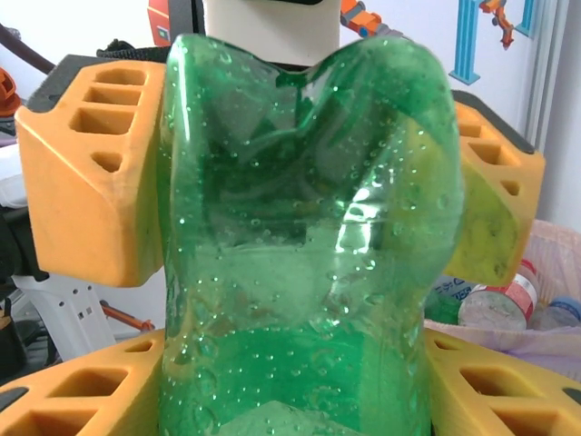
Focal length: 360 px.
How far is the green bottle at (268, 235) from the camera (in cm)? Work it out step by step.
Actual size: about 5.2 cm
Edge pixels: (162, 235), (456, 235)
Size in the image = 456 - 162 = 294 px
Distance from the camera = focal length * actual size / size in the image = 360 * 5.2 / 294 = 6.4 cm
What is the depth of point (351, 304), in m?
0.061
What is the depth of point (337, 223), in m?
0.062
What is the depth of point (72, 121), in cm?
7.0
